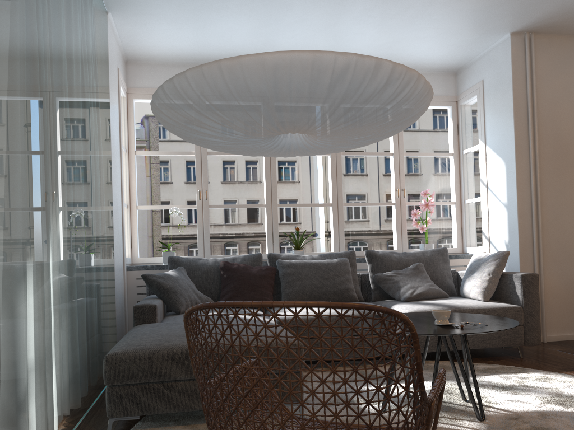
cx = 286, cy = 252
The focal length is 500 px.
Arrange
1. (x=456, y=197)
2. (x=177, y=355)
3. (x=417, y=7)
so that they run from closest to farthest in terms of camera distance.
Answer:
1. (x=177, y=355)
2. (x=417, y=7)
3. (x=456, y=197)

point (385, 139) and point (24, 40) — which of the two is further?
point (385, 139)

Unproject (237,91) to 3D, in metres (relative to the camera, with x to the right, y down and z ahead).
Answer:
(-0.21, -0.67, 2.07)

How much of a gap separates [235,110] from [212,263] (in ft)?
7.33

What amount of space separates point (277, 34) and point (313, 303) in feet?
12.3

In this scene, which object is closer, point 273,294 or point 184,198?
point 273,294

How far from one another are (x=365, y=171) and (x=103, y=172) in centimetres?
5282

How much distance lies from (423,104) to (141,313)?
84.3 inches

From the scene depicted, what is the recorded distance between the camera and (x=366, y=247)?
54.4m

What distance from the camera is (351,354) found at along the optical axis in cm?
354

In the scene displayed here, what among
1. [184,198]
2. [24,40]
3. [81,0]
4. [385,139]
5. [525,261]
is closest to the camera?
[24,40]

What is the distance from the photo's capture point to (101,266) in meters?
3.30

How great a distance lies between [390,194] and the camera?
53.9 meters

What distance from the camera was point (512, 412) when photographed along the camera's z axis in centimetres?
249

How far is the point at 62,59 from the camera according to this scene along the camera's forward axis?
2486 mm

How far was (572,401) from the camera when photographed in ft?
8.66

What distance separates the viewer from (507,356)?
3.87m

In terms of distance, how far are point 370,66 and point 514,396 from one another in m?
1.97

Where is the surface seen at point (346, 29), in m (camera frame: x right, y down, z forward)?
(0.52, -1.93, 4.28)

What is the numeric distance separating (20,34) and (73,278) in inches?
46.7

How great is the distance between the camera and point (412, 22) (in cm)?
419

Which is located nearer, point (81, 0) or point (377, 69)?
point (377, 69)

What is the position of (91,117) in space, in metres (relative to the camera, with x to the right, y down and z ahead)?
(-1.24, -0.85, 3.13)
